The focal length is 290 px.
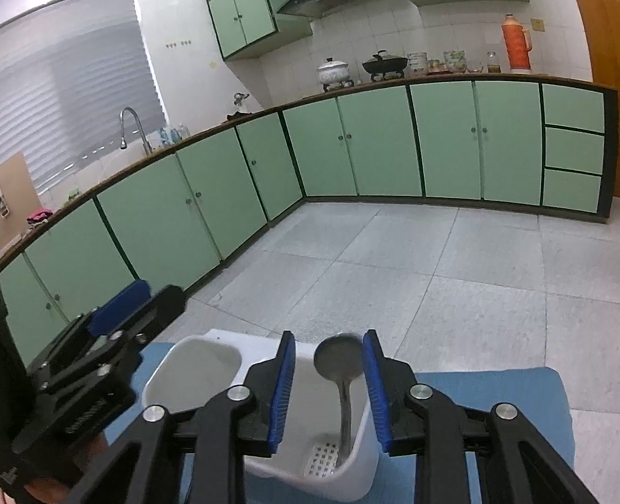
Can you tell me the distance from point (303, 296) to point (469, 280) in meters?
0.71

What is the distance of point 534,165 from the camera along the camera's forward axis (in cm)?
112.5

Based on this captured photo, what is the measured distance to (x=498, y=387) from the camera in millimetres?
204

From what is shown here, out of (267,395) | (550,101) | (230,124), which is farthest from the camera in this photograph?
(230,124)

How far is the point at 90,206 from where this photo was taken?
101.8 cm

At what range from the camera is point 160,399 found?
6.63 inches

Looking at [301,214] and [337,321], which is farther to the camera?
[301,214]

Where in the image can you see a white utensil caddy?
(352,470)

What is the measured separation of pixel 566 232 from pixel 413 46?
1.58 meters

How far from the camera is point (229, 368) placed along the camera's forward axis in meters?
0.20

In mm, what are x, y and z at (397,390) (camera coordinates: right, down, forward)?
(27, 43, 79)

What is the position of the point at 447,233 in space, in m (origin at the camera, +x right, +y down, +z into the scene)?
(0.701, -0.103, 1.352)

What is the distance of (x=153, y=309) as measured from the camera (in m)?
0.14

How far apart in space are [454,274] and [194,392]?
1.13m

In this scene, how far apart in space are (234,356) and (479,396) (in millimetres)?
217

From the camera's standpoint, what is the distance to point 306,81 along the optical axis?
86.57 inches

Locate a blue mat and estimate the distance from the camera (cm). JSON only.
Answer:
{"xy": [492, 395], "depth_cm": 20.0}

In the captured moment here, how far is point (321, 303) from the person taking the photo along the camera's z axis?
1179mm

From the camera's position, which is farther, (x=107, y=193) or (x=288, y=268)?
(x=288, y=268)
